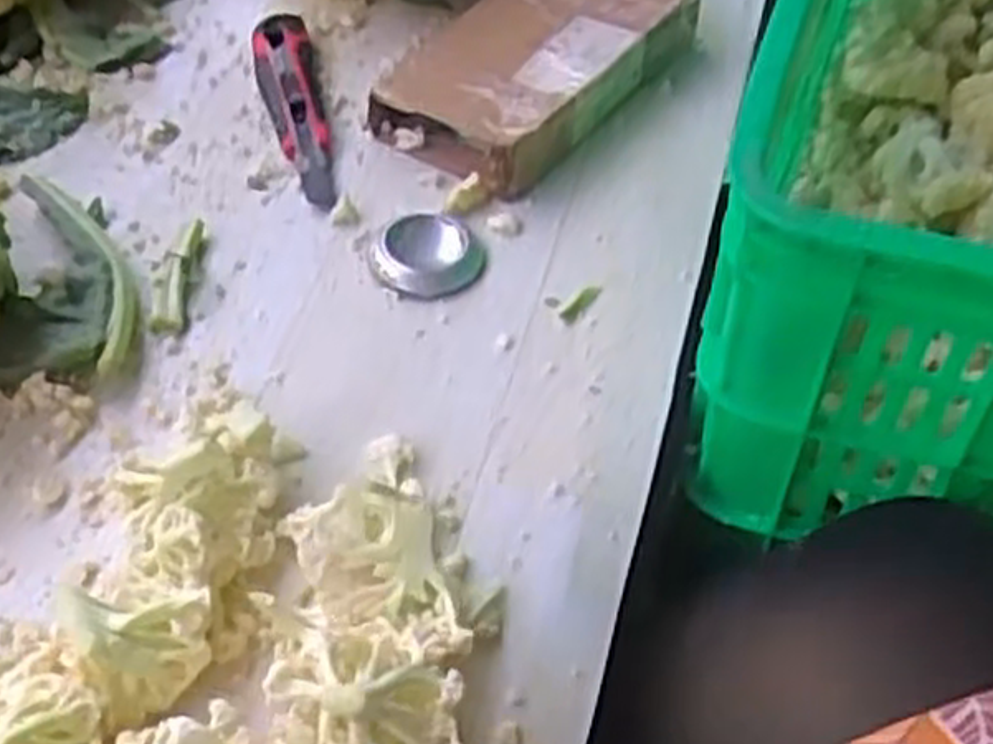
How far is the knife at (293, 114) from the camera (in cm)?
76.7
